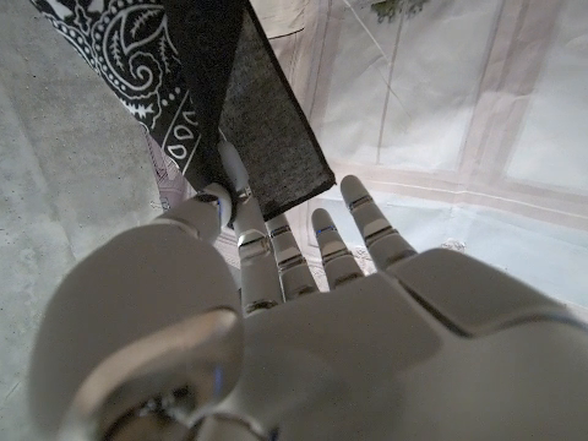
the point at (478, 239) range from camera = 338 mm
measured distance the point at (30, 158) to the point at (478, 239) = 874 mm
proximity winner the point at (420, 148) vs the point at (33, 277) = the point at (420, 148)
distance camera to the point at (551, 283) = 320 mm
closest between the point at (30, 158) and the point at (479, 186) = the point at (479, 186)
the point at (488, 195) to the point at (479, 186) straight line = 12 mm
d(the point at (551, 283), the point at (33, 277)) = 998 mm
